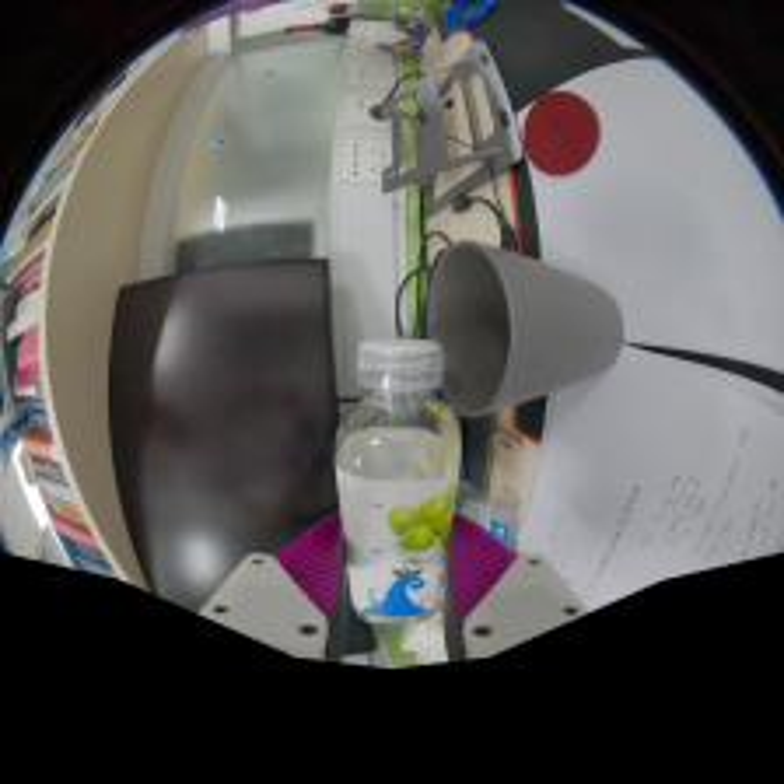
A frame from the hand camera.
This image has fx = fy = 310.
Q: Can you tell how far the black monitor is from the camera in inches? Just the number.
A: 12.3
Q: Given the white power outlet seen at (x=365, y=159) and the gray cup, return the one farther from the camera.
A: white power outlet
